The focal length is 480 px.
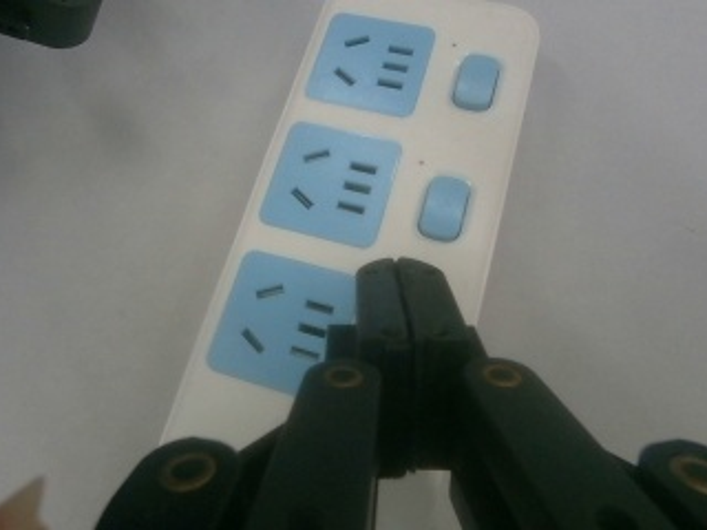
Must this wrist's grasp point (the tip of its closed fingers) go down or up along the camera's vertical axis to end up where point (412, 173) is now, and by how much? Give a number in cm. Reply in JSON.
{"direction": "up", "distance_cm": 3.2}

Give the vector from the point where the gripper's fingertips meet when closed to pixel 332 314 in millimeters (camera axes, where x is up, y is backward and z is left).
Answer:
(-7, -14, 14)

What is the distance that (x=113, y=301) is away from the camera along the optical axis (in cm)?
16.3

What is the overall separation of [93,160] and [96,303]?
0.184 feet

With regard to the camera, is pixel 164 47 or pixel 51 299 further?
pixel 164 47

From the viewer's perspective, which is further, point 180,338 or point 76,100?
point 76,100

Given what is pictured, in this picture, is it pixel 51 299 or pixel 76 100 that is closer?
pixel 51 299

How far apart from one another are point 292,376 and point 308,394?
5.7 centimetres

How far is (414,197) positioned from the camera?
5.28 inches

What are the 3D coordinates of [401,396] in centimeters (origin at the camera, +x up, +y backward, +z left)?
(-2.1, -7.8, -0.8)

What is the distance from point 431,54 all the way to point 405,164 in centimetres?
3.9

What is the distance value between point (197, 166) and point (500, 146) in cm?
10.6

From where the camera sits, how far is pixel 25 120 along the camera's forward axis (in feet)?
0.614

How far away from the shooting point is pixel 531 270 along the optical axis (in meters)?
0.155

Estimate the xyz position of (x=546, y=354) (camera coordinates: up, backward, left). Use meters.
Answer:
(-0.028, -0.147, -0.059)

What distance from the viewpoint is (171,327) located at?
159mm

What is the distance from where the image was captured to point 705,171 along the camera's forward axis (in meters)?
0.160

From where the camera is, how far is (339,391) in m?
0.068

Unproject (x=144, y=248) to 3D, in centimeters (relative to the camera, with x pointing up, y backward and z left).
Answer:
(0.6, -16.8, 7.3)

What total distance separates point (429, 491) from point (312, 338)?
0.046 meters

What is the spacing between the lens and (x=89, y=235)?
0.171 m

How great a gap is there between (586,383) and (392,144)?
0.092 meters

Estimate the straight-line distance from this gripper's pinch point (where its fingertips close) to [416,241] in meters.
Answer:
0.024

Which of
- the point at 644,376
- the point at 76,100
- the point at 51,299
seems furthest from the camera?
the point at 76,100

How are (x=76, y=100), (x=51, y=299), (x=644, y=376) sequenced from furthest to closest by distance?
(x=76, y=100) → (x=51, y=299) → (x=644, y=376)

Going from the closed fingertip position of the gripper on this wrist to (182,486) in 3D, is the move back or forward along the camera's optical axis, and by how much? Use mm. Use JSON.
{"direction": "back", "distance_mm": 59}

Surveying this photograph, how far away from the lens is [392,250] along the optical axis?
0.428 feet
